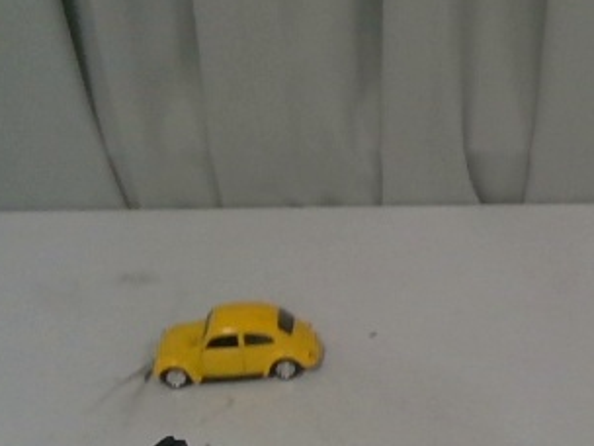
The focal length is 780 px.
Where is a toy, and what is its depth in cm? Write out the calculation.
Pixel: (243, 341)
Opposite edges: (159, 350), (314, 336)
Span in pixels = sqrt((314 - 159)**2 + (350 - 336)**2) = 156 px
True span ~ 9.9 cm
Depth = focal length * true span / span in pixels = 780 * 9.9 / 156 = 49.5 cm
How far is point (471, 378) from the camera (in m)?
0.518
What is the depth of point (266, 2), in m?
0.578
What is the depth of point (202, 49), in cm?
60.7
